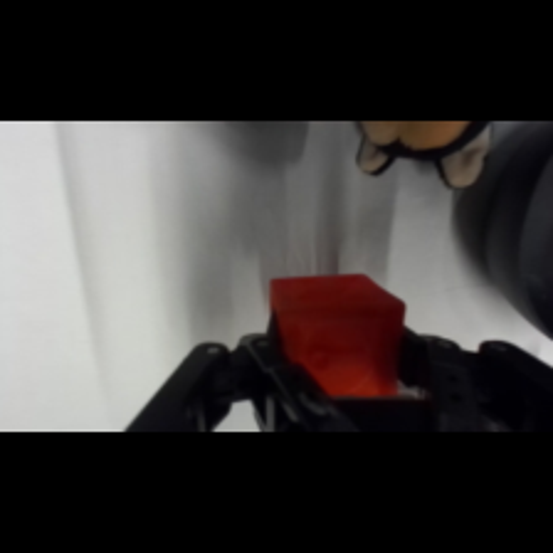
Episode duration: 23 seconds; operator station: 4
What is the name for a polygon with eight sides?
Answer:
An octagon
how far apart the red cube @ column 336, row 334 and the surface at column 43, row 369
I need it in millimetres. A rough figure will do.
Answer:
239 millimetres
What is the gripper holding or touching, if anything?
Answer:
A red block
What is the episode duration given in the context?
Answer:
The episode duration is 23 seconds.
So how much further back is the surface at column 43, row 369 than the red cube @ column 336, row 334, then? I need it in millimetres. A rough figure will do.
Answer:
109 millimetres
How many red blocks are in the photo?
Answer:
There is one red block.
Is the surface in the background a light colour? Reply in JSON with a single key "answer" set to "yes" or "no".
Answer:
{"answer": "yes"}
